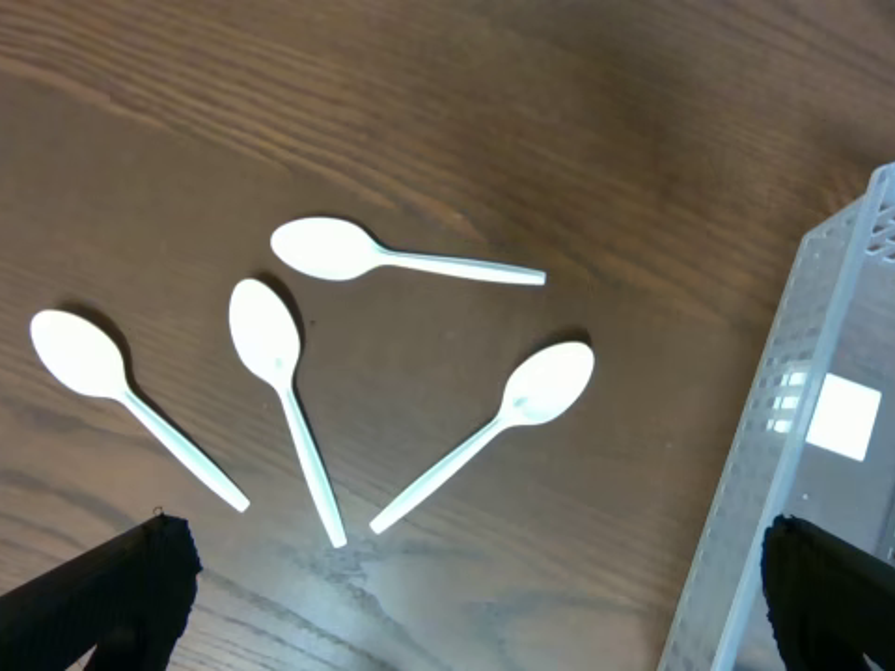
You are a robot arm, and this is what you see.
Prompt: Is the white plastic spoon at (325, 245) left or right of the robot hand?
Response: left

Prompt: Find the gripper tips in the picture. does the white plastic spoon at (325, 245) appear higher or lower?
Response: higher

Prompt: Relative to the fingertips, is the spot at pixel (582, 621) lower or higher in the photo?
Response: lower

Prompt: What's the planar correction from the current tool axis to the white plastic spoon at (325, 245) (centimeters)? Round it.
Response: 9 centimeters left and 4 centimeters down

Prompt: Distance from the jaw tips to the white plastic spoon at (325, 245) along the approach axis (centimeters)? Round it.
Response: 29 centimeters

